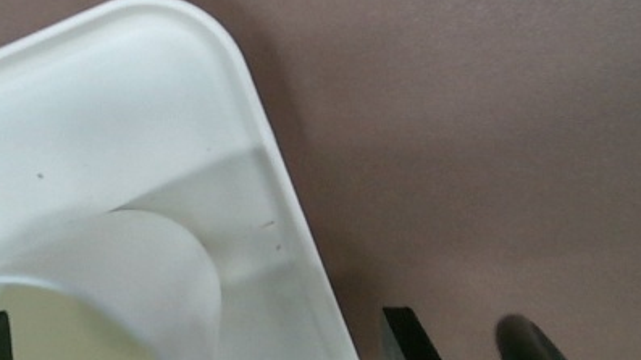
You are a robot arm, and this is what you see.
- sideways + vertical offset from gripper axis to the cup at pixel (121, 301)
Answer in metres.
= left: 0.016, then up: 0.013
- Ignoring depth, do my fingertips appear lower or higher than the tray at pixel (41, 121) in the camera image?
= Lower.
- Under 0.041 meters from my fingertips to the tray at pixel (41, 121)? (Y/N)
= N.
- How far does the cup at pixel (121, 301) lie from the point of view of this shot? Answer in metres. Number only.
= 0.145
